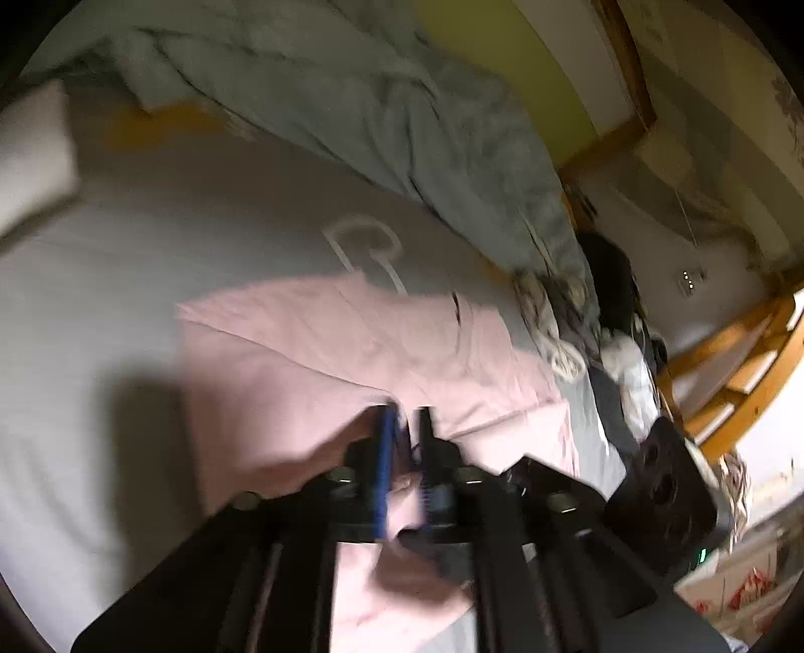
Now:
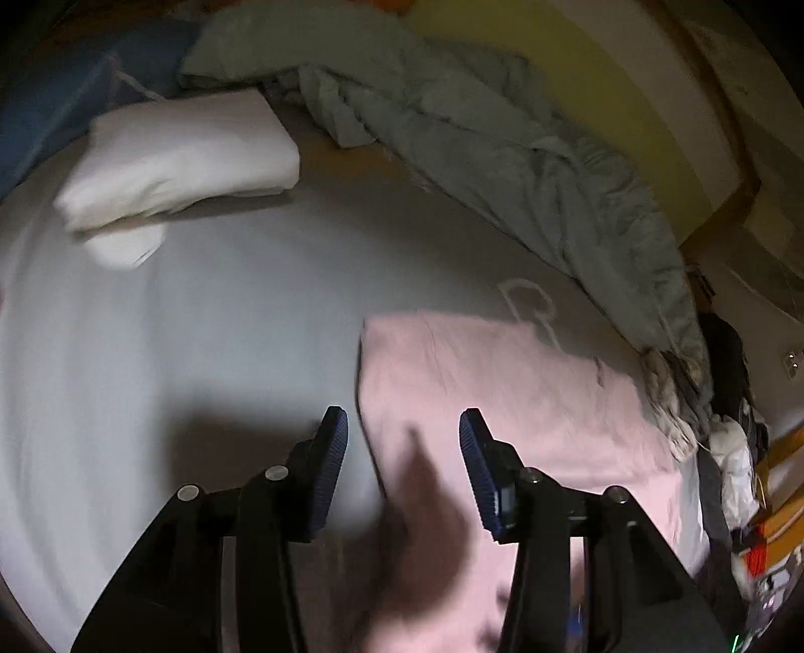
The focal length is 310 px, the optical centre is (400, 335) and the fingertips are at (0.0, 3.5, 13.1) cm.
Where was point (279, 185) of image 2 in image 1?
[55, 194]
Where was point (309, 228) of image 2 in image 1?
[91, 230]
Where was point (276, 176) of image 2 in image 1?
[48, 189]
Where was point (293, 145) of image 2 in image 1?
[62, 147]
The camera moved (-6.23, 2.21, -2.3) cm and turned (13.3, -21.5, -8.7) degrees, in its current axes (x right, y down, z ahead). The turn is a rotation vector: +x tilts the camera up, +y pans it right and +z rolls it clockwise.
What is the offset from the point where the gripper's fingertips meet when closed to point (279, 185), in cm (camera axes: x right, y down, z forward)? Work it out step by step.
Match in image 1: (55, 194)
Lens distortion: too large to triangulate
Estimated depth ≈ 19.5 cm
Right of the camera ≈ -8.9 cm
Down from the camera ≈ -11.0 cm
Offset = (right, down, depth) - fingertips = (-8.9, -11.0, 19.5) - (0.0, 3.5, 13.1) = (-8.9, -14.5, 6.4) cm
Would the fingertips close on that exact spot? no
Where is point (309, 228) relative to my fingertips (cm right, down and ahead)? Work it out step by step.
Match in image 1: (91, 230)
Lens distortion: too large to triangulate
Estimated depth ≈ 22.1 cm
Right of the camera ≈ -7.0 cm
Down from the camera ≈ -8.2 cm
Offset = (right, down, depth) - fingertips = (-7.0, -8.2, 22.1) - (0.0, 3.5, 13.1) = (-7.0, -11.7, 9.0) cm
Would the fingertips close on that exact spot? no
